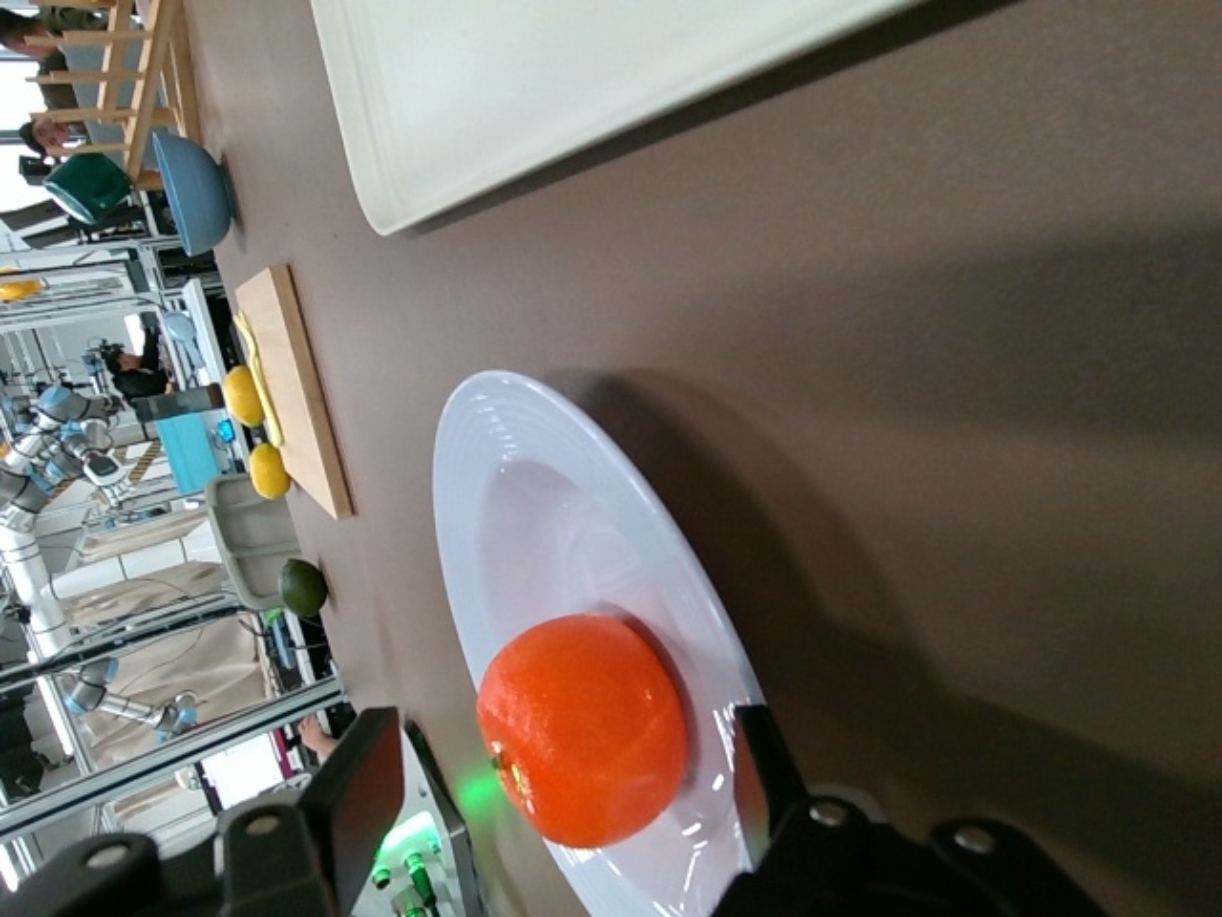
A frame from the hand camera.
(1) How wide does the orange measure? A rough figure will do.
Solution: Something like 6 centimeters.
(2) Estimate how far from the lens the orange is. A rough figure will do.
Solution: Looks like 22 centimeters.
